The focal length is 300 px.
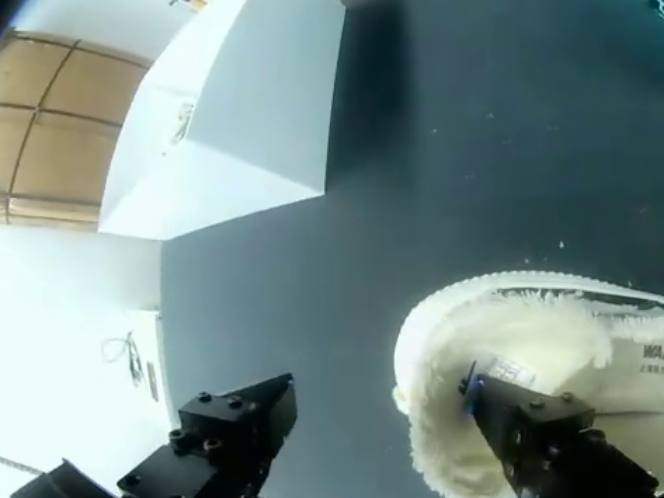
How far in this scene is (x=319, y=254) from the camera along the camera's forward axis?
0.264 meters

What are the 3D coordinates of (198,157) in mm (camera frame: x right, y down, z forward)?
(-92, -62, 181)

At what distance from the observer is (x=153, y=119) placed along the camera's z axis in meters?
0.454

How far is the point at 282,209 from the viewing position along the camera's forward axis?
0.984 ft

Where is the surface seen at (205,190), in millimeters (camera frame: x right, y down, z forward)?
(-114, -53, 245)

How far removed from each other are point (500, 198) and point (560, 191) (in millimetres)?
45

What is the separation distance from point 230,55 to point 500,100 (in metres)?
0.206

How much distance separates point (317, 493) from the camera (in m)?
0.237

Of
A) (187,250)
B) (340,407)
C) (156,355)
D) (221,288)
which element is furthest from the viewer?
(156,355)

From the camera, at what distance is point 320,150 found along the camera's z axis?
26.6cm

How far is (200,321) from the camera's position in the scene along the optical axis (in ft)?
1.254

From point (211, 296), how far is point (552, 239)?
1.234ft

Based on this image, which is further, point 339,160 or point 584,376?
point 339,160

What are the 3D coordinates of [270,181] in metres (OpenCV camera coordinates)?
(-0.052, -0.055, 0.236)

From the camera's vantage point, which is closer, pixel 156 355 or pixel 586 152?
pixel 586 152

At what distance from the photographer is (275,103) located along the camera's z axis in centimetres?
21.7

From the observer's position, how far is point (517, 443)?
5.7 centimetres

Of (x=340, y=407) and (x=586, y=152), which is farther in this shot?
(x=340, y=407)

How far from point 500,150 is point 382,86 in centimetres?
13.2

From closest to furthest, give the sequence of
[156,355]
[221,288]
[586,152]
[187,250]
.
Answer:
[586,152], [221,288], [187,250], [156,355]

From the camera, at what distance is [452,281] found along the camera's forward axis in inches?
7.55

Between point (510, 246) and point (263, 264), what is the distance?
23.5 centimetres

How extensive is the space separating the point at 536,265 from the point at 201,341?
1.330 ft
